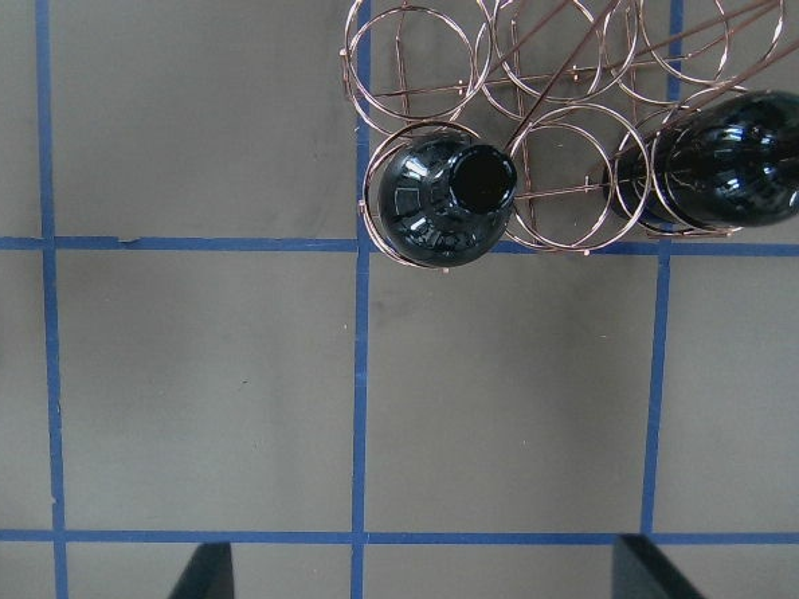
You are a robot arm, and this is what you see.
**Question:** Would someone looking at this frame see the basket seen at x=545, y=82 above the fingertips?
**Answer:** Yes.

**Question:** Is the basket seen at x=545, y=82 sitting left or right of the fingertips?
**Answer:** Right.

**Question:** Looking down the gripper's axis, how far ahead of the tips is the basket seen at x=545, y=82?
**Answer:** About 33.5 cm.

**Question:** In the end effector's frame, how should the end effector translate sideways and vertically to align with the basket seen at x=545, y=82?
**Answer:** 12.0 cm right / 21.2 cm up.

